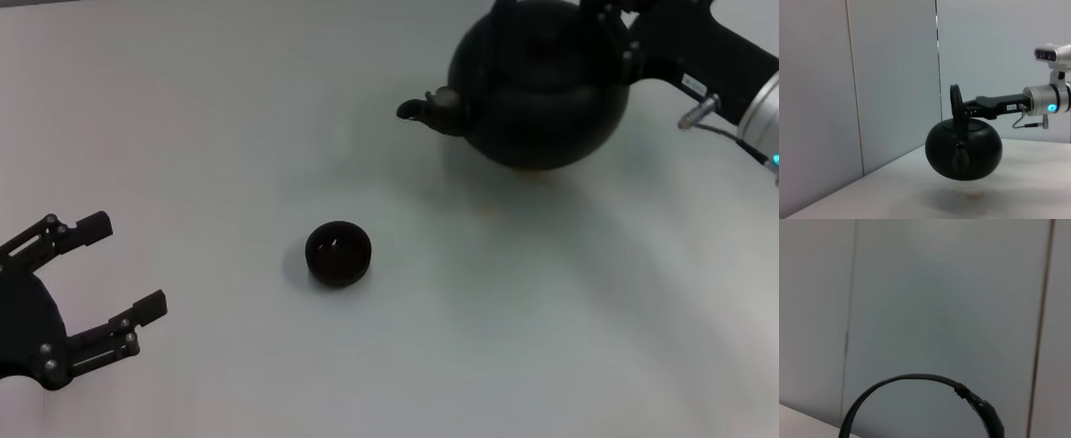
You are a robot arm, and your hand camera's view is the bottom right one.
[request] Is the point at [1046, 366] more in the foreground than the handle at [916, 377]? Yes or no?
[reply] yes
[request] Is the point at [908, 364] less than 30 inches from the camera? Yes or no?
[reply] yes
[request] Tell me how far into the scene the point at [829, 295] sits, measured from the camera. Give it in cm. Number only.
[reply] 60.2
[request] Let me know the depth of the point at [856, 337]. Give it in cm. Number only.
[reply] 56.8
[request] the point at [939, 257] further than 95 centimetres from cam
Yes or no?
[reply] no
